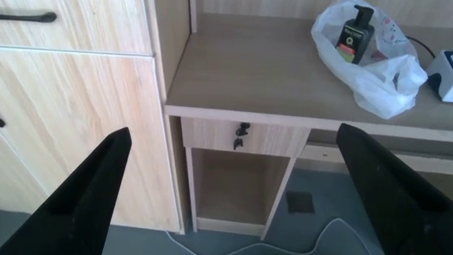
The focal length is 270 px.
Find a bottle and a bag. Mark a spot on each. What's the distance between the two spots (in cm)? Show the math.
Bottle: at (357, 30), depth ≈ 60.0 cm
Bag: at (384, 80), depth ≈ 51.8 cm
Offset across the image ≈ 13.3 cm
Depth offset = 60.0 - 51.8 = 8.2 cm
Straight-line distance = √(offset across the image² + depth offset²) = √(13.3² + 8.2²) = 15.6 cm
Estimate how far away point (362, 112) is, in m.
0.557
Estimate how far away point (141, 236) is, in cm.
106.0
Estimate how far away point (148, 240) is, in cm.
105.1
